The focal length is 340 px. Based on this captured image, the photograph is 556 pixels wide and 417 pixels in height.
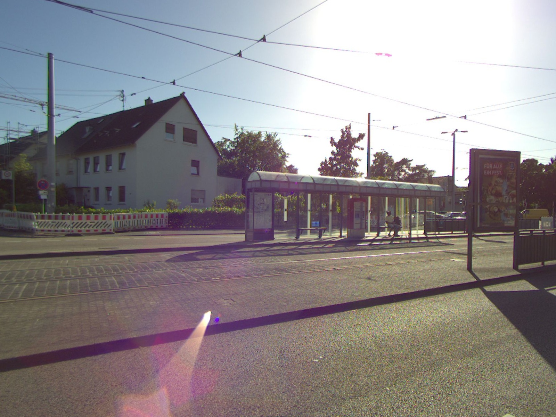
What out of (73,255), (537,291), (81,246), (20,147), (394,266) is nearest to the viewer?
(537,291)

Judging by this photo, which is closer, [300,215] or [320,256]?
[320,256]

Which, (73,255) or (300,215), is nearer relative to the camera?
(73,255)

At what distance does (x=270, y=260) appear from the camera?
31.9 ft

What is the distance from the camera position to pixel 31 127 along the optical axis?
4874cm

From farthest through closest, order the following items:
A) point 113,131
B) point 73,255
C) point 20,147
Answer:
1. point 20,147
2. point 113,131
3. point 73,255

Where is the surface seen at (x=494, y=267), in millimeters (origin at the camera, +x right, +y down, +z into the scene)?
(5449, 1438, 8602)

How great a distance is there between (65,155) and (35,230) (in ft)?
63.4

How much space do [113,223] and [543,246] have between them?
767 inches

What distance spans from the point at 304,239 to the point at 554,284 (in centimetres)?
890

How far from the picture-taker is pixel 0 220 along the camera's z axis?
20.7 m

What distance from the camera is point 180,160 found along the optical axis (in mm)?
31751

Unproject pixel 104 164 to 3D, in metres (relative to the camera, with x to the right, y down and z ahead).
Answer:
(-15.58, -3.76, 30.69)

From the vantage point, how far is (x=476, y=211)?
27.6 ft

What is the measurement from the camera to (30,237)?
14655mm

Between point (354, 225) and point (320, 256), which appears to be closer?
point (320, 256)

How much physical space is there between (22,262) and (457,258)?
11760mm

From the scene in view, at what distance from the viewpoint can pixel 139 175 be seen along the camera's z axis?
28.3 meters

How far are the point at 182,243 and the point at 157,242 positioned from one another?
3.83 feet

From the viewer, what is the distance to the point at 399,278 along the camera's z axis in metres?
7.06

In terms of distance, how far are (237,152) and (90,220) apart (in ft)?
135

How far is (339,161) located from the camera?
38462 millimetres

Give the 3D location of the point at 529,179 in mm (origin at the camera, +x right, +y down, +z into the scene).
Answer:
(58257, -6550, 79471)
